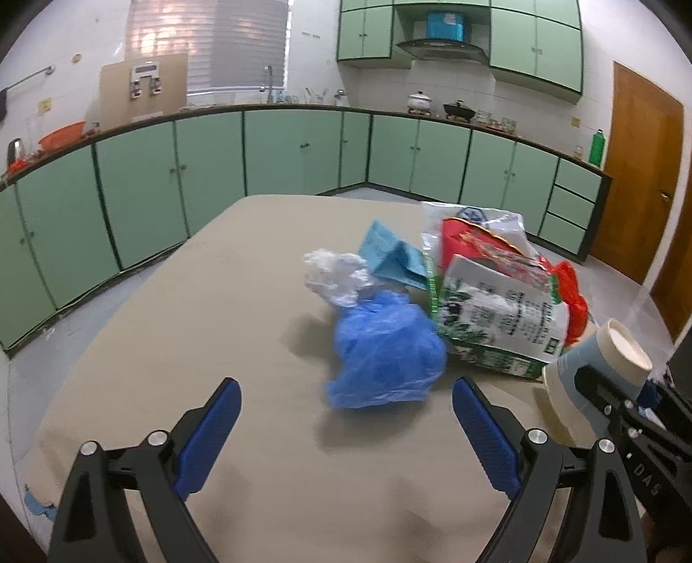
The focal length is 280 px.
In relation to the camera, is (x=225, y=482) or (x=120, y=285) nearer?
(x=225, y=482)

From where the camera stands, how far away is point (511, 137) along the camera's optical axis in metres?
1.627

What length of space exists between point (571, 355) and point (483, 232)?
13.9 centimetres

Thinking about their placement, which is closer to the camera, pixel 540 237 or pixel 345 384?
pixel 345 384

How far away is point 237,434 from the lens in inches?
5.69

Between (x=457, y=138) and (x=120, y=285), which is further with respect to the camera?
(x=457, y=138)

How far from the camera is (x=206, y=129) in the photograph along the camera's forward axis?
120.1cm

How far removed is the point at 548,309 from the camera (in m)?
0.175

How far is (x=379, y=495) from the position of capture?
0.118 metres

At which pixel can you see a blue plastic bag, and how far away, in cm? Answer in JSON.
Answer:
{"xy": [386, 353], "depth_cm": 13.9}

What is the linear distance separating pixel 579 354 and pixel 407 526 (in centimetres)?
14.8

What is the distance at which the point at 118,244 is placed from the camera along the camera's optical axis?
1.041m

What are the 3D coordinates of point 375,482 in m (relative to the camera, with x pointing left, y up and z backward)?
(-0.016, -0.111, -0.125)

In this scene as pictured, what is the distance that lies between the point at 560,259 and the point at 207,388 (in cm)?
225.2

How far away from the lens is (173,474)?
50 mm

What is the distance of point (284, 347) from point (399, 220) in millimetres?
319

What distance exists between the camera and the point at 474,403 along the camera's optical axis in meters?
0.085

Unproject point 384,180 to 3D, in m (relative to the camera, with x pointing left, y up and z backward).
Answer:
(-0.359, 0.952, -2.480)
